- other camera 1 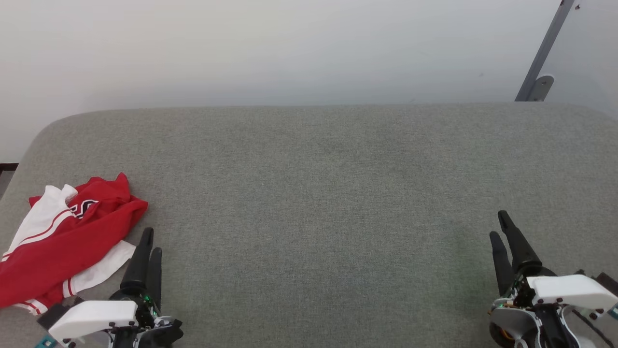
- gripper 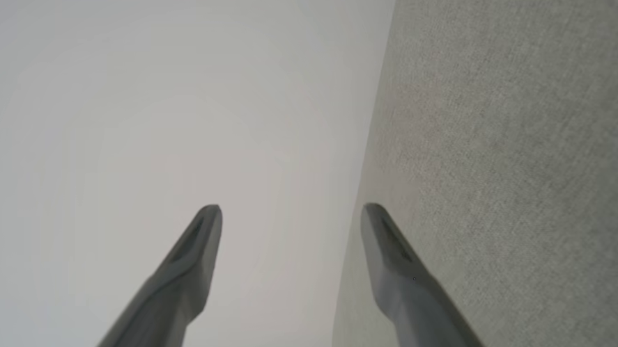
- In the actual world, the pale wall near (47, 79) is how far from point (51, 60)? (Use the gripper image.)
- Roughly 2.6 centimeters.
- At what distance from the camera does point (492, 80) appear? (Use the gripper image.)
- Roughly 19.1 centimeters.
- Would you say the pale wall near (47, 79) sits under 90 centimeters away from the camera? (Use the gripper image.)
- Yep.
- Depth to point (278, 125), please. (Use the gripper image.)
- Roughly 53.9 centimeters.
